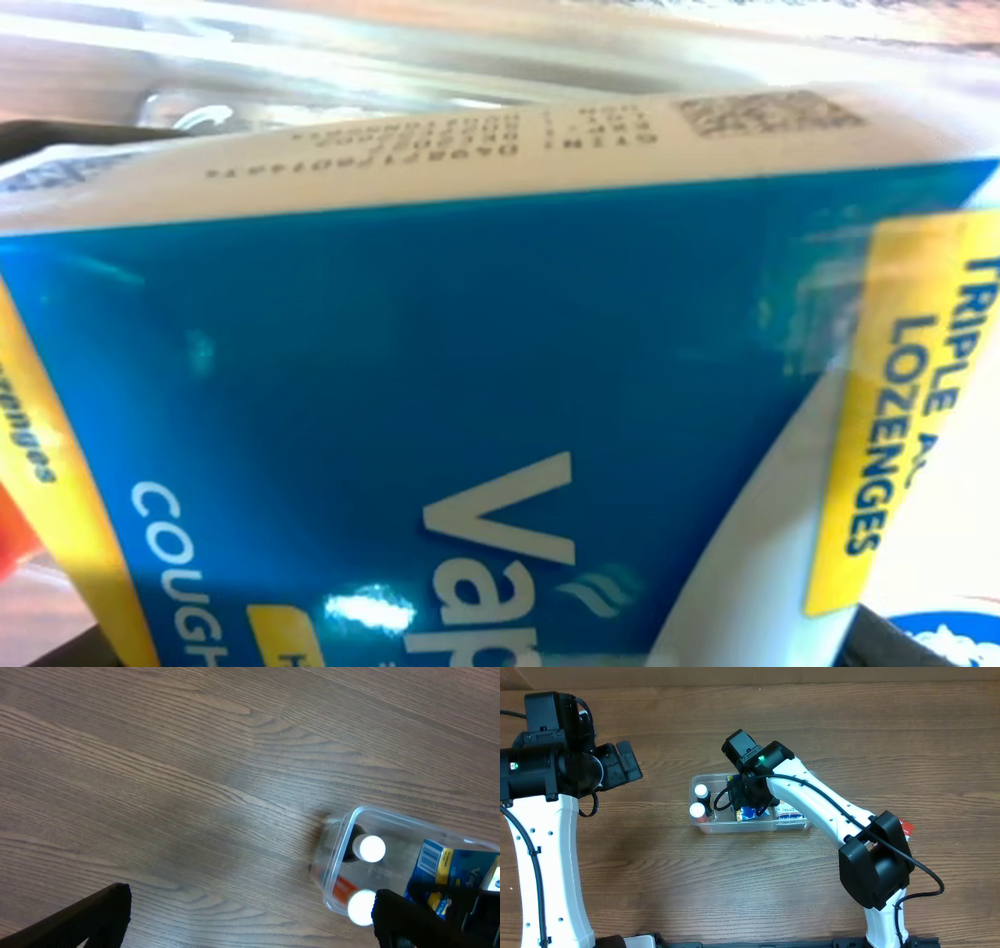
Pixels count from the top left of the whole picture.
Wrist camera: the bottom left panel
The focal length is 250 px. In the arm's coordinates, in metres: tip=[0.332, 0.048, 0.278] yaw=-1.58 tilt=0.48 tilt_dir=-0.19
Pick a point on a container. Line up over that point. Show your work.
Container: at (332, 871)
Spot straight below the gripper: (231, 834)
Gap right in the picture ≈ 0.115 m
Gap up in the picture ≈ -0.034 m
Picture right, in the arm's axes = (cos(yaw), sin(yaw)) = (cos(-1.58), sin(-1.58)) = (-0.009, -1.000)
Picture up, in the arm's axes = (-sin(yaw), cos(yaw)) = (1.000, -0.009)
Move = gap right × picture right + gap up × picture up = 0.115 × (-0.009, -1.000) + (-0.034) × (1.000, -0.009) = (-0.035, -0.115) m
New position = tip + move = (0.332, 0.048) + (-0.035, -0.115) = (0.297, -0.067) m
Length of the move = √((-0.035)² + (-0.115)²) = 0.120 m
Lined up before the move (within 0.02 m)? 0.120 ≥ 0.02, so no
